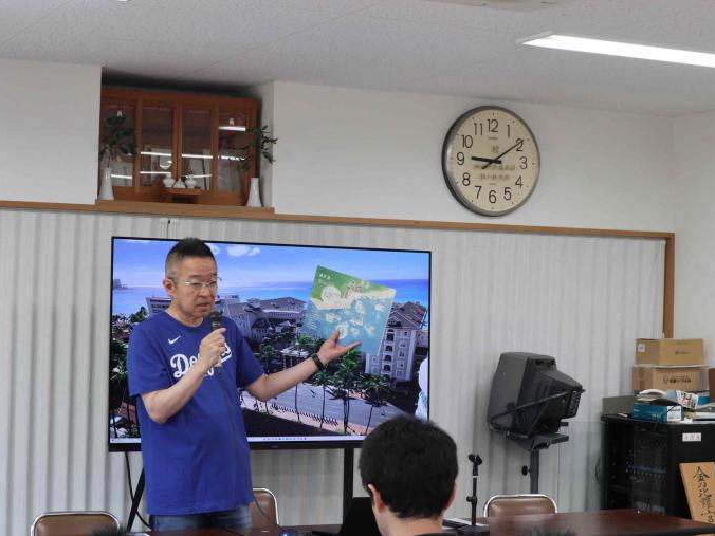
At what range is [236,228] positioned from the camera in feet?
20.3

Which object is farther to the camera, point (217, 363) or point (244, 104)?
point (244, 104)

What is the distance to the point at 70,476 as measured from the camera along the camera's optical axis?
583 cm

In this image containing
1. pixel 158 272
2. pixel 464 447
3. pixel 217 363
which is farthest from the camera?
pixel 464 447

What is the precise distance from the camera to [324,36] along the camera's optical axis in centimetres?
515

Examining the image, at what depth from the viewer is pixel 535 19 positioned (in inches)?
186

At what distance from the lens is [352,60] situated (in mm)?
5688

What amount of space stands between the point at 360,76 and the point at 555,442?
2.39 m

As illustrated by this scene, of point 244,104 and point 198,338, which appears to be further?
point 244,104

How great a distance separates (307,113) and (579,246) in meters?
1.99

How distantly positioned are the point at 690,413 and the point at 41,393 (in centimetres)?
364

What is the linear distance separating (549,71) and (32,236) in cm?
283

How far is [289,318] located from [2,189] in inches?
63.4

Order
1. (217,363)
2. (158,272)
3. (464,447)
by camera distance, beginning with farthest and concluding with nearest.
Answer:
(464,447) > (158,272) > (217,363)

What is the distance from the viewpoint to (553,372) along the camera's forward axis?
6.46 metres

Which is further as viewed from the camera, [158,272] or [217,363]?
[158,272]

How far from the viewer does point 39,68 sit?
5.81m

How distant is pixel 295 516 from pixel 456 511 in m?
1.00

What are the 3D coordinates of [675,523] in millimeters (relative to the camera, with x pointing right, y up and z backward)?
(1261, -1015, -4436)

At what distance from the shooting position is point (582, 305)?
23.3ft

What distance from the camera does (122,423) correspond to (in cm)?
558

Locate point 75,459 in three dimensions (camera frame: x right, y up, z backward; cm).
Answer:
(-147, -100, -584)

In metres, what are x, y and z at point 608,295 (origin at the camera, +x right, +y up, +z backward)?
(1.61, -0.18, -7.18)
